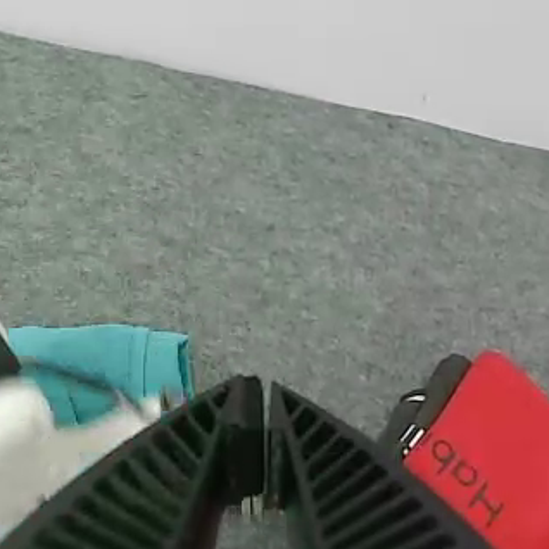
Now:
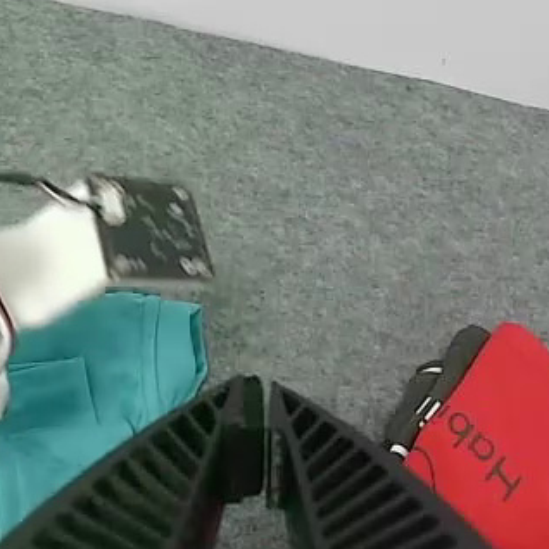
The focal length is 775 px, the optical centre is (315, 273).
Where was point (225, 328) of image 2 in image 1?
[211, 359]
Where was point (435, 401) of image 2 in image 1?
[419, 429]
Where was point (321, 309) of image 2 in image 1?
[307, 340]
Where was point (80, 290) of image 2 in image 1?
moved
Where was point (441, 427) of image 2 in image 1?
[424, 454]
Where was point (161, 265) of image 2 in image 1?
moved
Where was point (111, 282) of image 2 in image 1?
moved
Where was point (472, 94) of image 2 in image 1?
[451, 130]
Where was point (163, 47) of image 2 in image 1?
[151, 86]
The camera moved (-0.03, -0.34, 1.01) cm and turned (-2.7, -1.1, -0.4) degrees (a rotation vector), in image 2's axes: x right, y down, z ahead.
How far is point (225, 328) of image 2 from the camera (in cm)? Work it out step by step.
Match in image 1: (211, 359)
Lens distortion: small
With the camera's turn undone = (211, 359) rotated by (2.7, 1.1, 0.4) degrees = (226, 321)
Parallax in y = 321 − 328 = -7 px, too small to triangulate
Depth ≈ 43.4 cm
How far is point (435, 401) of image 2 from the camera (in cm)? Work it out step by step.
Match in image 1: (419, 429)
Lens distortion: small
With the camera's turn undone = (419, 429) rotated by (2.7, 1.1, 0.4) degrees = (432, 392)
Parallax in y = 392 − 401 = -9 px, too small to triangulate
Depth ≈ 41.1 cm
